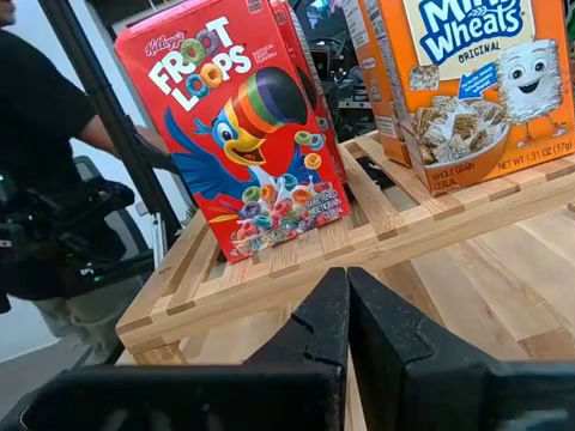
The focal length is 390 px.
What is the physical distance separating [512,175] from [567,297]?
0.21m

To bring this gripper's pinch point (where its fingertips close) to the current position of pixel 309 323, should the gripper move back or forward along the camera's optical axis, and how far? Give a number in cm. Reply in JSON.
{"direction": "back", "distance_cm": 3.8}

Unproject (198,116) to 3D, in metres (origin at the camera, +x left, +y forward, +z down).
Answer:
(0.042, 0.189, -0.047)

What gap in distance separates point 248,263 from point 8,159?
0.72 metres

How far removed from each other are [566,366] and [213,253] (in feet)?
0.72

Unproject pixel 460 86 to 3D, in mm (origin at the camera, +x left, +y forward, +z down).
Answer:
(-78, 170, -58)

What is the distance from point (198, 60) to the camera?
18.3 cm

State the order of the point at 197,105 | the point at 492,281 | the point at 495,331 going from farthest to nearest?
the point at 492,281
the point at 495,331
the point at 197,105

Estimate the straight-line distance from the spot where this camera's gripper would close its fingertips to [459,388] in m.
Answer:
0.07

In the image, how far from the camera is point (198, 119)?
18.9 centimetres

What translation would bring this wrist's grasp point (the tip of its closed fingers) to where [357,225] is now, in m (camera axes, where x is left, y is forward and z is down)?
(-0.018, 0.088, -0.013)

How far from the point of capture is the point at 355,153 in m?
0.35

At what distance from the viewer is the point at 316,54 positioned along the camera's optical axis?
559 millimetres

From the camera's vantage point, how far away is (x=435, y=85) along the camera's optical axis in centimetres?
17.1

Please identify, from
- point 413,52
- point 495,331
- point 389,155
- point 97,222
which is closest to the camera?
point 413,52

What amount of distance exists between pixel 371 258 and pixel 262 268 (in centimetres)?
5.3

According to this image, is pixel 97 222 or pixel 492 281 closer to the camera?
pixel 492 281

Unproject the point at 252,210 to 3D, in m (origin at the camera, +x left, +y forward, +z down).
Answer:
(0.018, 0.204, -0.003)

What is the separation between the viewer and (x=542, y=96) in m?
0.17

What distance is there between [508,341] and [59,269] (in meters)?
0.86

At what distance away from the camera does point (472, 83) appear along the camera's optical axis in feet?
0.55

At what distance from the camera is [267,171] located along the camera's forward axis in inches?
7.80

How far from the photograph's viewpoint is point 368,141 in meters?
0.37

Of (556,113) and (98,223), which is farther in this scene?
(98,223)

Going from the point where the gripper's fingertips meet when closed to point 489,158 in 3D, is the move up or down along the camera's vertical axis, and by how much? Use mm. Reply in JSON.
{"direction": "up", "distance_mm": 46}

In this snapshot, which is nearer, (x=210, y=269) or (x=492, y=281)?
(x=210, y=269)

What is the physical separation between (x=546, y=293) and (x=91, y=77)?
28.87 inches
